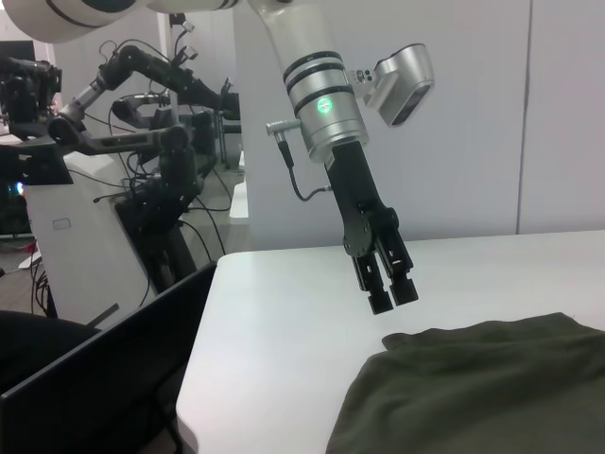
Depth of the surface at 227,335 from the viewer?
58.0 centimetres
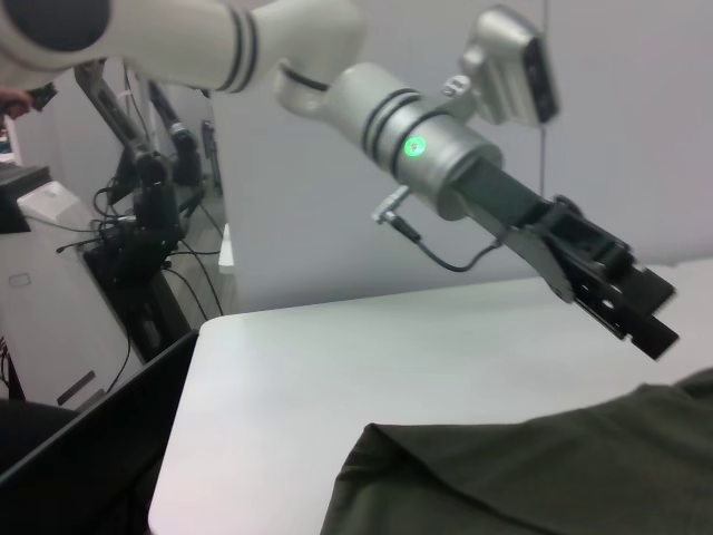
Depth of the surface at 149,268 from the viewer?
186.4 centimetres
